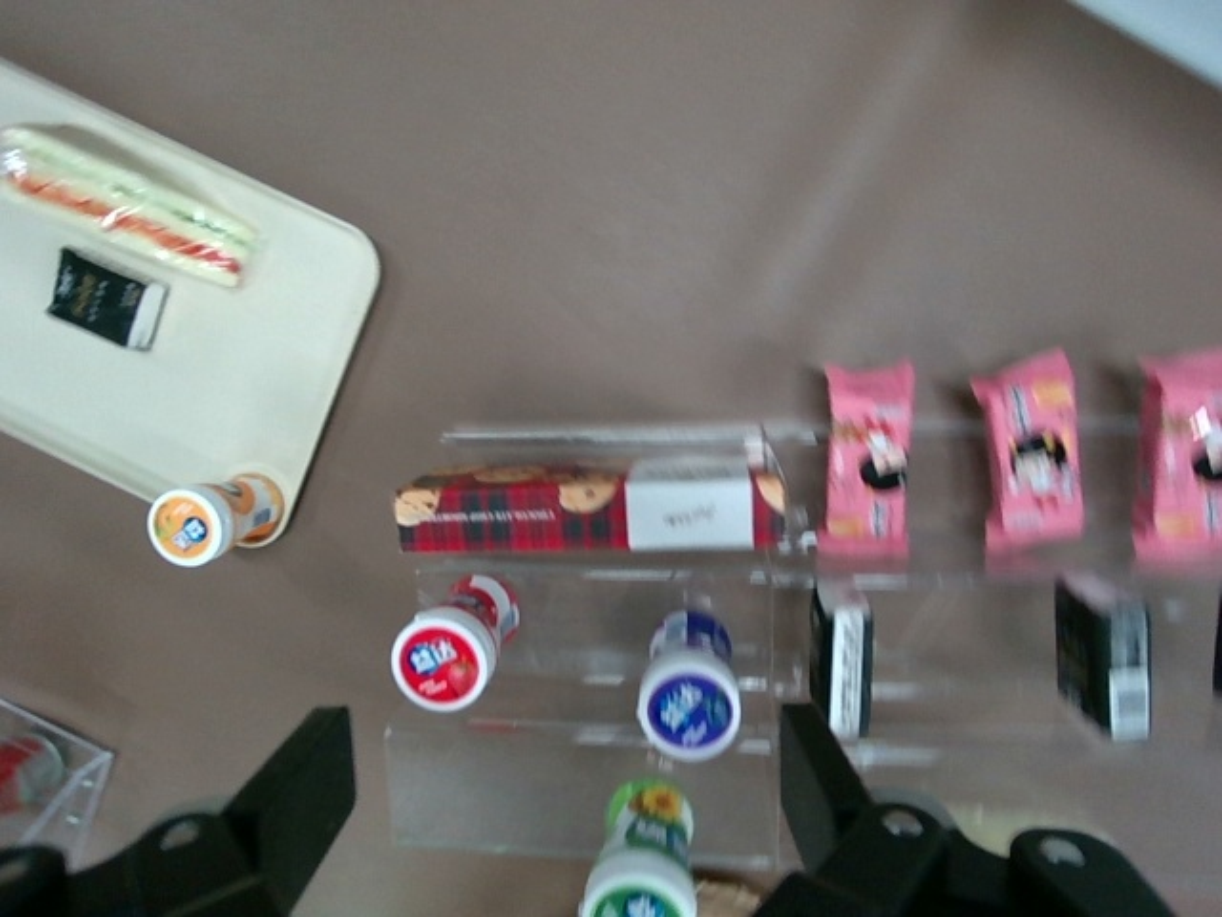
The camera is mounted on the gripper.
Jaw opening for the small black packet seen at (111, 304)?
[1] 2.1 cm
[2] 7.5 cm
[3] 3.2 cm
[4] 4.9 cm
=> [4]
